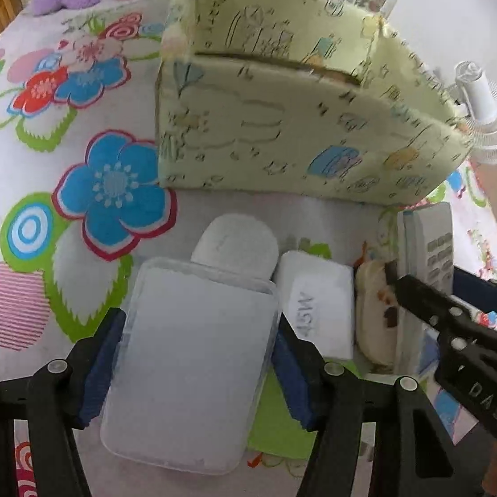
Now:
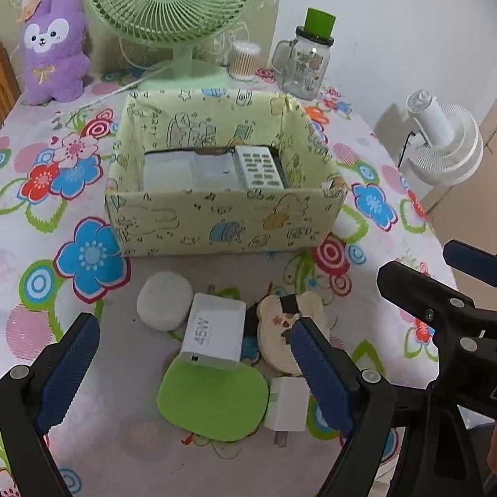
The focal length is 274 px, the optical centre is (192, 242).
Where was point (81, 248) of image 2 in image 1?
[97, 173]
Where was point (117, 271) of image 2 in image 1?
[154, 209]
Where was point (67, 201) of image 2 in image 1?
[76, 110]
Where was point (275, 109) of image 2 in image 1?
[366, 30]
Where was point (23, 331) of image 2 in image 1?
[6, 304]
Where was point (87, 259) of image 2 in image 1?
[106, 190]
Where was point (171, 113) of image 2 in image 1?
[240, 3]
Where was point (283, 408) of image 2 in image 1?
hidden
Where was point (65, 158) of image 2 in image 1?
[77, 62]
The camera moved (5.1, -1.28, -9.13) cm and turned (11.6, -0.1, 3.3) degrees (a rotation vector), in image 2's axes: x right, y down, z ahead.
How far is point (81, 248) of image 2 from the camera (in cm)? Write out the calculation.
Same point in image 1: (97, 173)
Lens distortion: too large to triangulate
Depth by eye ≈ 27.2 cm
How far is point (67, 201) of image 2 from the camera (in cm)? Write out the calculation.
Same point in image 1: (76, 110)
Lens distortion: too large to triangulate
Depth by eye ≈ 30.3 cm
